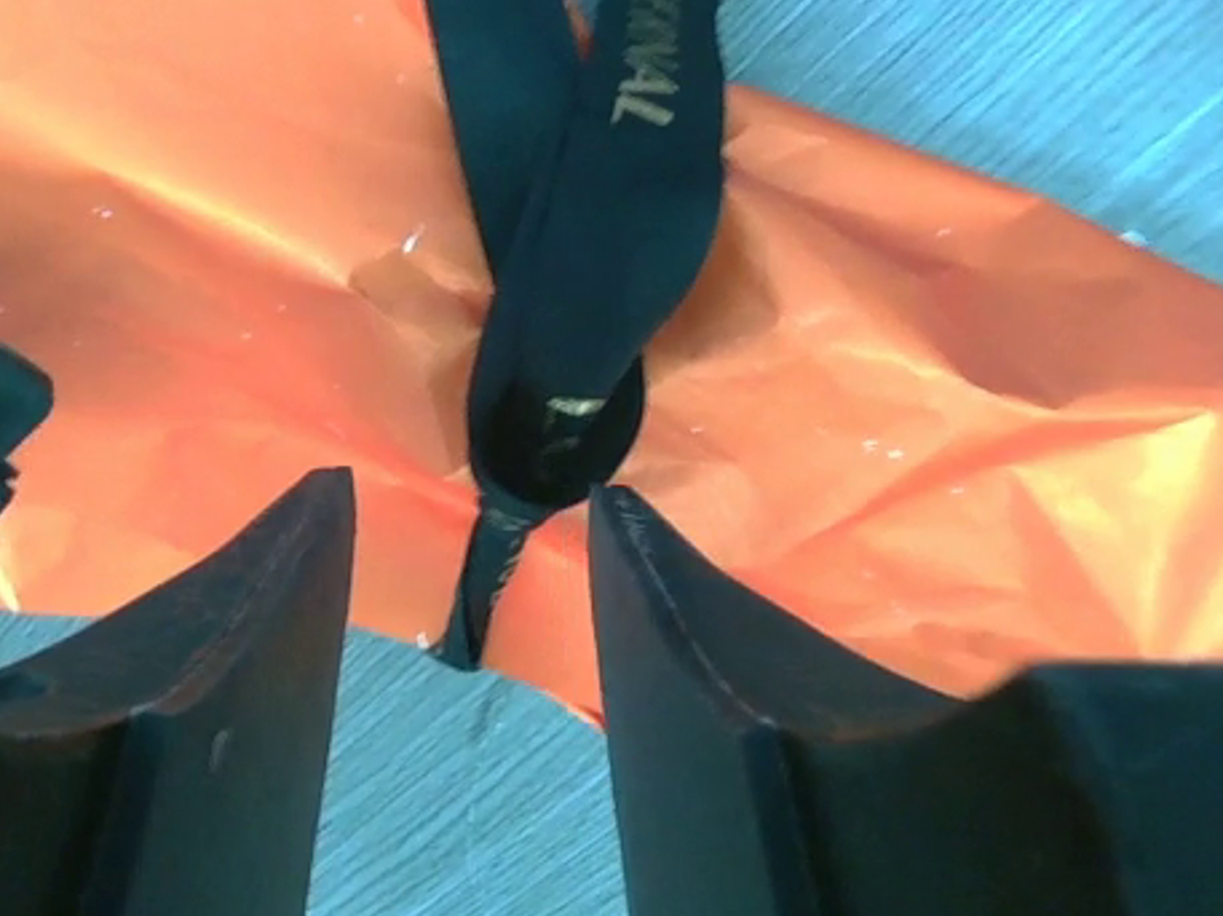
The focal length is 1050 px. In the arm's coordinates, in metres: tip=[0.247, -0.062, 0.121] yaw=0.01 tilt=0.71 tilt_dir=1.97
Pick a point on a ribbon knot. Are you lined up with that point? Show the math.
Ribbon knot: pixel (549, 421)
Where the gripper would land if it went straight down: (569, 405)
Gap right in the image ≈ -0.004 m
Gap up in the image ≈ -0.004 m
Image right, in the arm's axes = (cos(yaw), sin(yaw)) = (cos(0.01), sin(0.01)) = (1.000, 0.010)
Image up, in the arm's axes = (-sin(yaw), cos(yaw)) = (-0.010, 1.000)
Move = gap right * image right + gap up * image up = -0.004 * (1.000, 0.010) + (-0.004) * (-0.010, 1.000) = (-0.004, -0.004) m
Goal = tip + move = (0.247, -0.062) + (-0.004, -0.004) = (0.243, -0.066) m
Distance to move = sqrt((-0.004)^2 + (-0.004)^2) = 0.006 m
Lined up (within 0.02 m)? 0.006 < 0.02, so yes
